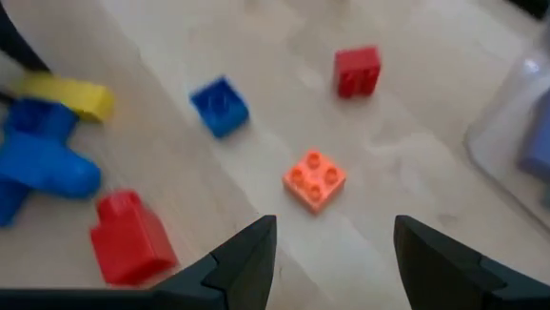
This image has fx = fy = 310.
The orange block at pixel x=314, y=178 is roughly thirty-four millimetres across.
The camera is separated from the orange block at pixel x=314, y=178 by two hundred six millimetres.
